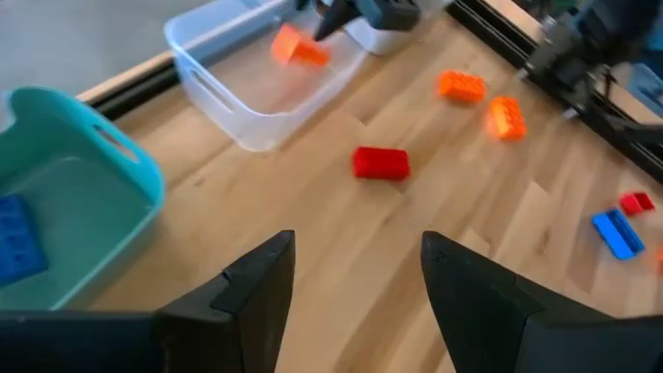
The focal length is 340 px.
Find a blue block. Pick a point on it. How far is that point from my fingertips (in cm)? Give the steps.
Where the fingertips would meet: pixel (364, 248), depth ≈ 11.0 cm
Blue block: pixel (16, 239), depth ≈ 25.6 cm
Forward = object depth - fingertip depth = 25.6 - 11.0 = 14.6 cm
Right of the fingertips ≈ -25.5 cm
Down from the fingertips ≈ 2.0 cm
Distance = sqrt(forward^2 + right^2 + down^2) = sqrt(14.6^2 + (-25.5)^2 + 2.0^2) = 29.5 cm
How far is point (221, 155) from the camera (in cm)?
35.8
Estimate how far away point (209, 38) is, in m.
0.381
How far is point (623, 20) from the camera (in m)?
0.458
